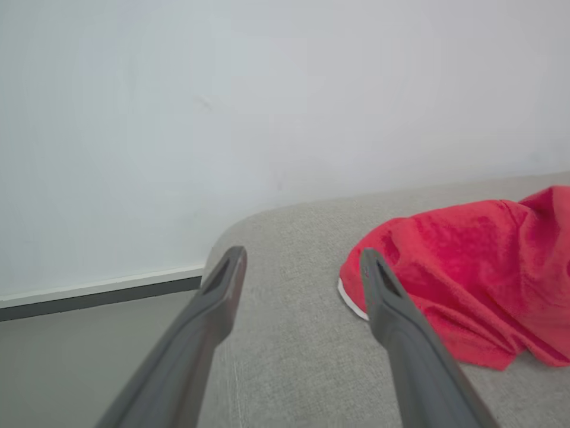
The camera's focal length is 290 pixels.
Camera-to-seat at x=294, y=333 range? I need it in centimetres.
22.2 cm
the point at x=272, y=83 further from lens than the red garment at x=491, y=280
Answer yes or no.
yes
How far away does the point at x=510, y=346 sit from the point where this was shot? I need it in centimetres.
16.3 cm
